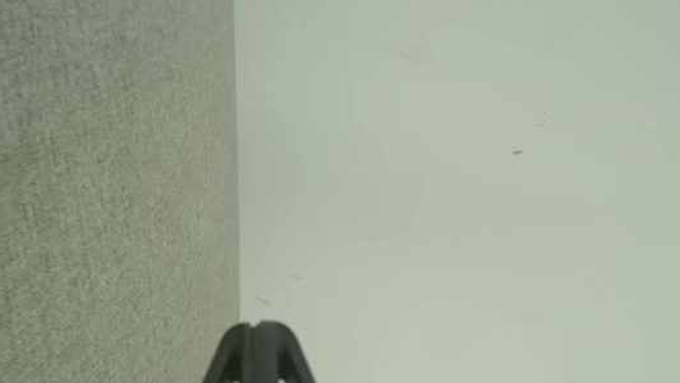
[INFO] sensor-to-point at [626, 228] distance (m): 0.43
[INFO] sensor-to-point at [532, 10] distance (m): 0.42
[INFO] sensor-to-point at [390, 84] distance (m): 0.42
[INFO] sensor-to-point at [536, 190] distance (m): 0.43
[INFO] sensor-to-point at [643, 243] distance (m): 0.43
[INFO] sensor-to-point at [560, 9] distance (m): 0.41
